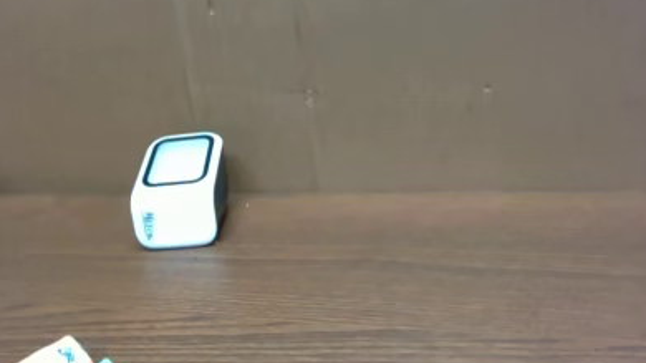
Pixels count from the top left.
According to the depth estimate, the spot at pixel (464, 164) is 61.7 centimetres from the camera.
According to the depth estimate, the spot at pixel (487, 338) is 38.8 centimetres from the camera.
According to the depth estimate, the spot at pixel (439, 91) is 59.1 centimetres from the camera.
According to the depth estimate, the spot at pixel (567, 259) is 47.5 centimetres from the camera.
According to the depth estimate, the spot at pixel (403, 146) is 62.4 centimetres from the camera.
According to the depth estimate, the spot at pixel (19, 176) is 77.5 centimetres from the camera.
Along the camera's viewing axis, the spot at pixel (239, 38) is 61.5 centimetres out.
